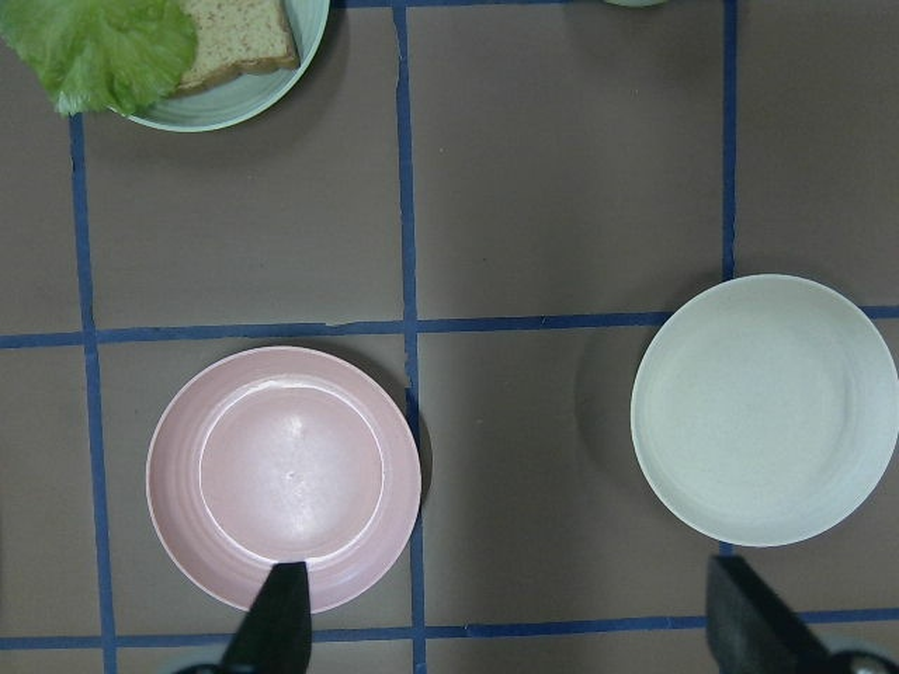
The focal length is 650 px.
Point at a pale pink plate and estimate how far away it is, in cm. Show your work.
Position in the image: (284, 476)
Edge pixels: (146, 471), (421, 486)
Span in pixels = √((421 - 146)² + (486 - 471)²) = 275 px
Actual span ≈ 20.3 cm
Distance from the camera = focal length × actual span / span in pixels = 650 × 20.3 / 275 = 48.0 cm
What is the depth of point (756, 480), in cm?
50.4
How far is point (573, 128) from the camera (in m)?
0.49
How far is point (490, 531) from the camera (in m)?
0.51
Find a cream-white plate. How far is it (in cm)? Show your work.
Position in the image: (766, 407)
Edge pixels: (764, 274), (764, 546)
Span in pixels = 546 - 274 = 272 px
Actual span ≈ 20.3 cm
Distance from the camera = focal length × actual span / span in pixels = 650 × 20.3 / 272 = 48.5 cm
